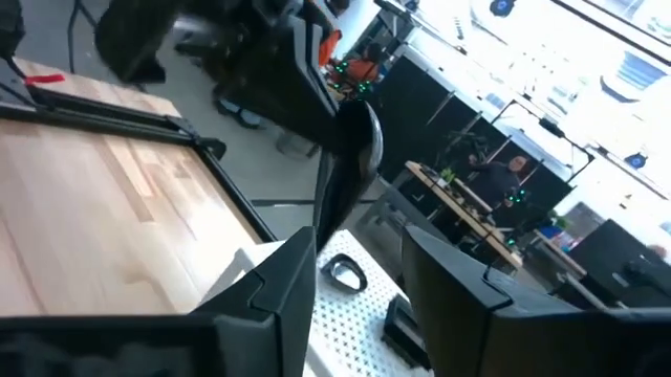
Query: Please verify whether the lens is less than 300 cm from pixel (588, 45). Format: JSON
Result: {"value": false}
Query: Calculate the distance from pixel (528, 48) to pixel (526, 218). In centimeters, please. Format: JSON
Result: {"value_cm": 210}
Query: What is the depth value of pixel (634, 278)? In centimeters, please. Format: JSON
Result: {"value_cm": 256}
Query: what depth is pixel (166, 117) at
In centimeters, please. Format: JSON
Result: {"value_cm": 71}
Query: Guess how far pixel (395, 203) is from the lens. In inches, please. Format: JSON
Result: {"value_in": 129}
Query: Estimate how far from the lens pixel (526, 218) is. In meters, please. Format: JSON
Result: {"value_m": 3.36}
